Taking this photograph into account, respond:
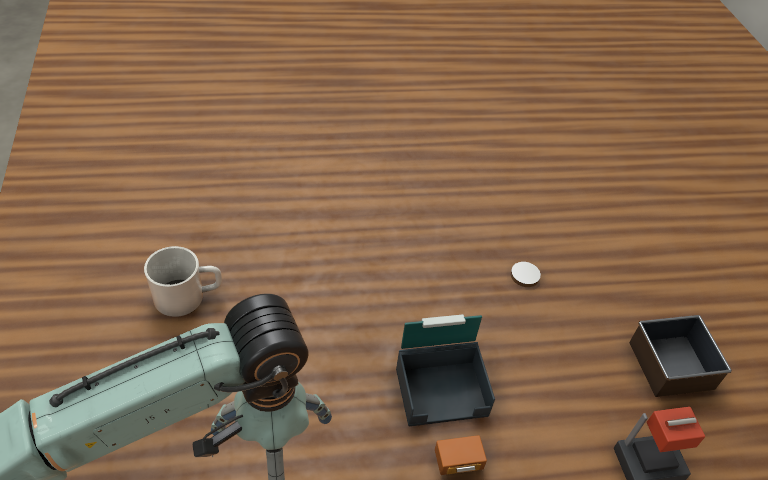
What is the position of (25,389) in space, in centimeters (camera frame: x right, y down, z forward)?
(-57.3, 23.9, 115.5)

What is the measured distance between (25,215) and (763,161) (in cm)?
162.0

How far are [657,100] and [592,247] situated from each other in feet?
1.93

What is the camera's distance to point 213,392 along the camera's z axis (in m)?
0.74

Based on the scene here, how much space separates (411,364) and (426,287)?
19.3 cm

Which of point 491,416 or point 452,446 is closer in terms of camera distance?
point 452,446

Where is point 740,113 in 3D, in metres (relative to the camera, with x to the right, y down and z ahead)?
(0.898, -0.319, 1.821)

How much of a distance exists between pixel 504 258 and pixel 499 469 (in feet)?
1.46

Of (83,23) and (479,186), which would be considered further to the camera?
(83,23)

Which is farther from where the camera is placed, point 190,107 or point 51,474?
point 190,107

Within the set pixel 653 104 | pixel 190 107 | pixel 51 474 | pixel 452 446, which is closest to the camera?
pixel 51 474

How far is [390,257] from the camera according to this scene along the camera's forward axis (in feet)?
4.61

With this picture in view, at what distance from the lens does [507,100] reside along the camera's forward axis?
178.4 cm

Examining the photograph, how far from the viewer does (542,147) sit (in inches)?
65.74

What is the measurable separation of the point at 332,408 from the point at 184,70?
99.4cm

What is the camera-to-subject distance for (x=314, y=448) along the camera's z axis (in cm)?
112.4

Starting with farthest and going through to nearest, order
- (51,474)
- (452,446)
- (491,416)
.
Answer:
(491,416)
(452,446)
(51,474)

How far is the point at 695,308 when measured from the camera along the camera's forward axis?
1.38 meters

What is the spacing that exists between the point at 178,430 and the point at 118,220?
48.6 centimetres

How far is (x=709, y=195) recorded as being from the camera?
5.248 feet

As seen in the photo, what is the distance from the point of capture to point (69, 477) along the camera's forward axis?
3.492 ft

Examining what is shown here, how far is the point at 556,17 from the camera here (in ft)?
6.81

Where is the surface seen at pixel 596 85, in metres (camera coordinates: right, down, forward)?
(0.546, -0.397, 1.857)
